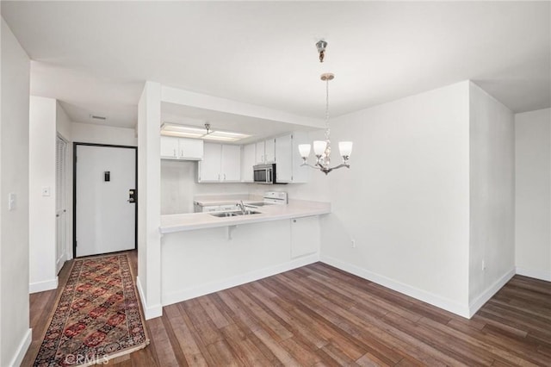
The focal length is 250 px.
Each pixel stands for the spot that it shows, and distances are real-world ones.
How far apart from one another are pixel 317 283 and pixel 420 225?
5.03 feet

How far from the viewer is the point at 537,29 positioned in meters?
1.69

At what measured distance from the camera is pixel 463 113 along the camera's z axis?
8.56 feet

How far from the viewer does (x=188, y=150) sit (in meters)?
4.85

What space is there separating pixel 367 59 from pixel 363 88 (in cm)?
71

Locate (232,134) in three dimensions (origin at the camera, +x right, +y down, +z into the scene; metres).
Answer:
(-0.77, -0.88, 4.52)

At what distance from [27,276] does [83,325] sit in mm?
688

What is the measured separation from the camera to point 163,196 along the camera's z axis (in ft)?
17.1

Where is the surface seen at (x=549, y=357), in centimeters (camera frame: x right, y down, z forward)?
(223, 142, 203)

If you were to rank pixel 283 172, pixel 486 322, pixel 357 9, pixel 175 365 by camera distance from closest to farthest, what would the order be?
pixel 357 9, pixel 175 365, pixel 486 322, pixel 283 172

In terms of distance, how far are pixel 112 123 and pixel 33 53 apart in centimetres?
260

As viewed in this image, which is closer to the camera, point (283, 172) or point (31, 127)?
point (31, 127)

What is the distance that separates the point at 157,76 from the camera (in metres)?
2.46

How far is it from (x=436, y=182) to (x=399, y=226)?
0.71 meters

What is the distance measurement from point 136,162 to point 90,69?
288 centimetres

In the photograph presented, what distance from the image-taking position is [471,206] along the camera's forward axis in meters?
2.62

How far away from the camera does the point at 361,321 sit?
254 cm

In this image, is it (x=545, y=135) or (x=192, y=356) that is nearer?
(x=192, y=356)

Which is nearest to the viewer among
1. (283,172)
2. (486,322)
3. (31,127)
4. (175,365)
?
(175,365)

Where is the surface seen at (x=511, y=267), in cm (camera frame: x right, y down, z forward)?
(352, 125, 372)

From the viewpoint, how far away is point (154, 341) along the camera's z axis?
2199 millimetres

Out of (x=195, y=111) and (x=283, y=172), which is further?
(x=283, y=172)

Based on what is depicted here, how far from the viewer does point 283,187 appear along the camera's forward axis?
514 centimetres
